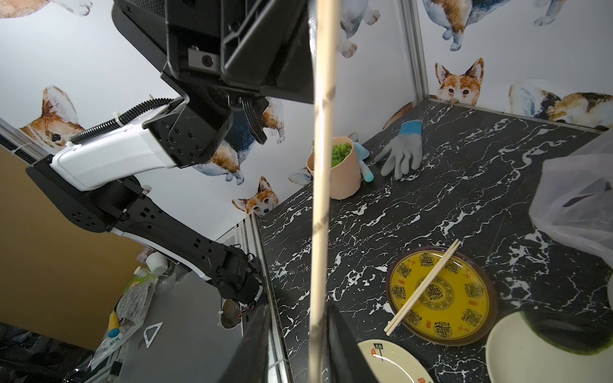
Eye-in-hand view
Query: How far are the tips of the gripper jaws from the cream plate at (394,366)? [m]
Result: 0.327 meters
Query: Report the stick at (397,319)'s offset above or below the gripper's aim line in the gripper frame. [m]
Result: down by 0.234 meters
Query: Side of the yellow plate at (452,315) with respect to the end effector: left or right?
Result: right
Query: Before grasping the stick at (397,319), does the gripper need to go left?
Result: no
